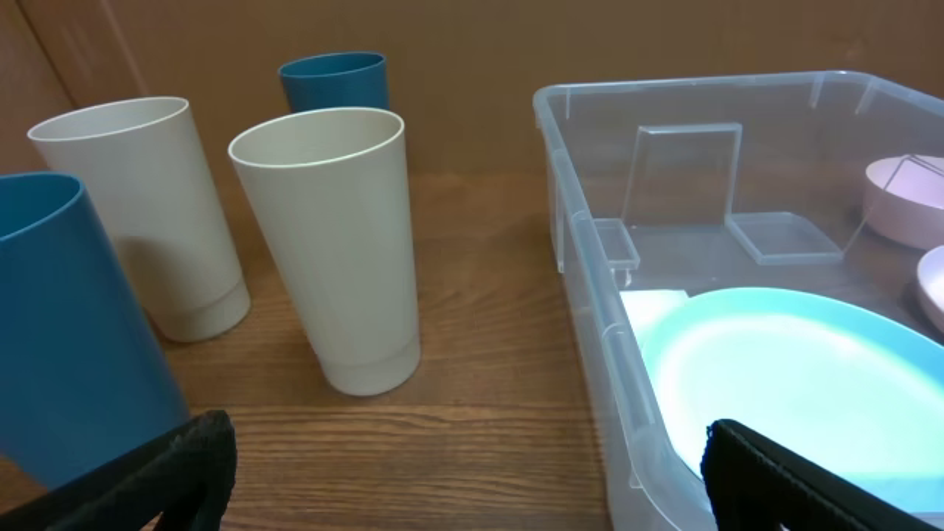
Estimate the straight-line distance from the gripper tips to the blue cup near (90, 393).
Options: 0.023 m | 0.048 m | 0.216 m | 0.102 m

0.216 m

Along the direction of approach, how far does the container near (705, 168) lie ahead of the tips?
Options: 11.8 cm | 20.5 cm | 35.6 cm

35.6 cm

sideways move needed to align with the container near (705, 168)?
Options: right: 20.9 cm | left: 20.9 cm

right: 20.9 cm

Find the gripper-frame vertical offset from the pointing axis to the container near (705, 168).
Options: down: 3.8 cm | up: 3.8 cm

down: 3.8 cm

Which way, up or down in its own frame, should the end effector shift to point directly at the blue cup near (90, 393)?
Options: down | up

down

